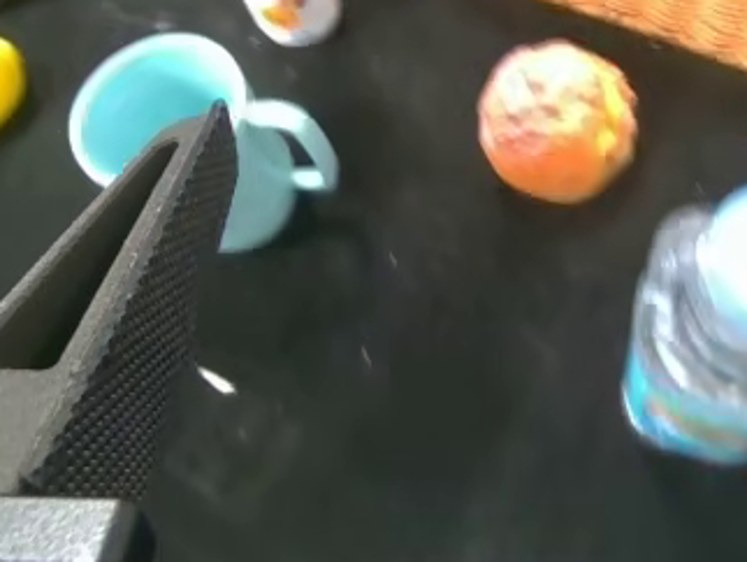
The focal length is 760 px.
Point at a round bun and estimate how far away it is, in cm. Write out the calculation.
Position in the image: (560, 117)
Opposite edges: (556, 40), (556, 203)
Apparent size = 203 - 40 = 163 px
Physical size ~ 7.9 cm
Distance from the camera = focal length * physical size / apparent size = 760 * 7.9 / 163 = 36.8 cm
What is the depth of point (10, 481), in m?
0.07
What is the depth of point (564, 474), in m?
0.32
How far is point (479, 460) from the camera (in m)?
0.33
